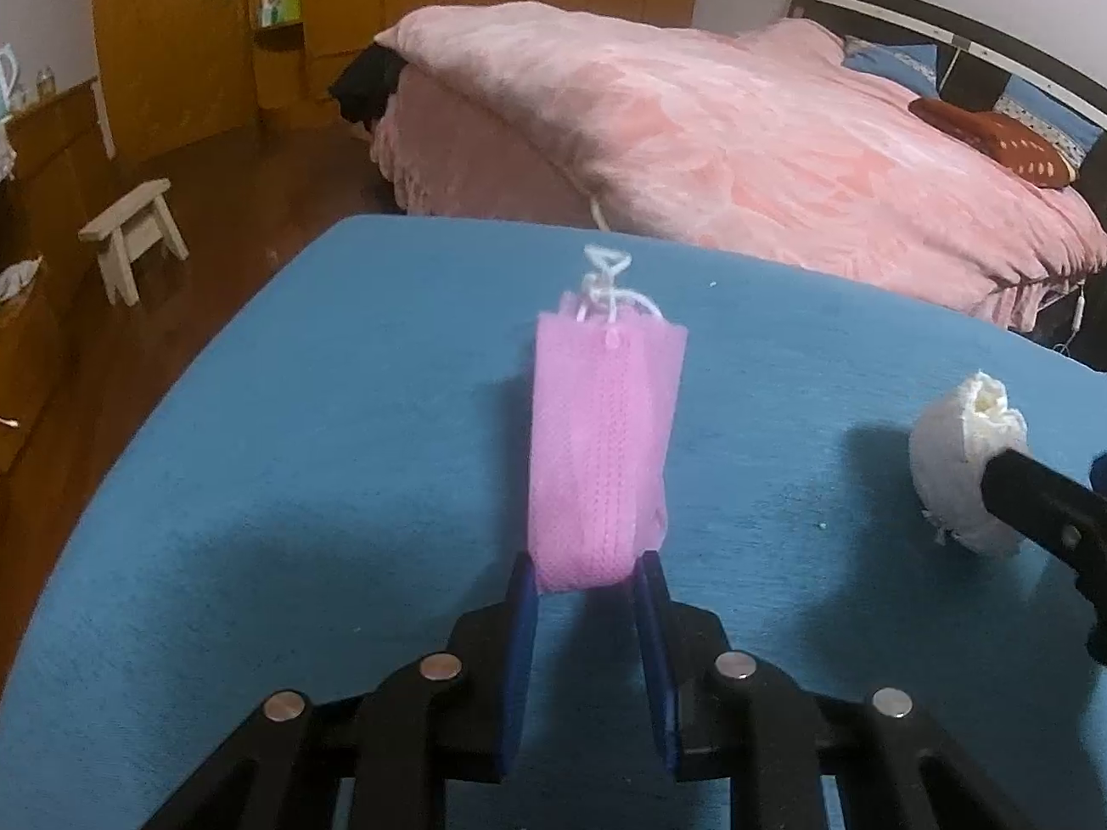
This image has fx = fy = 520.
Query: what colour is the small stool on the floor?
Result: The stool is a pale cream or light beige colour.
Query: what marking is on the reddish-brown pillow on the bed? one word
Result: Spots
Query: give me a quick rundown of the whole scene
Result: A black gripper holds a folded pink face mask over a blue tabletop, and another black gripper at the right is by a white roll. Behind the table is a bed with a pink cover and some pillows. A small stool stands on the brown floor to the left, near wooden furniture.
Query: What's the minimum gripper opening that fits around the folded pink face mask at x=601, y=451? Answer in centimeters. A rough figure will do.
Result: 4
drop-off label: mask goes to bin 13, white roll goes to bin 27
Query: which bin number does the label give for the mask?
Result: The label sends the mask to bin 13.
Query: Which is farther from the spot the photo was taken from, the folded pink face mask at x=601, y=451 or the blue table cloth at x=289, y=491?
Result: blue table cloth
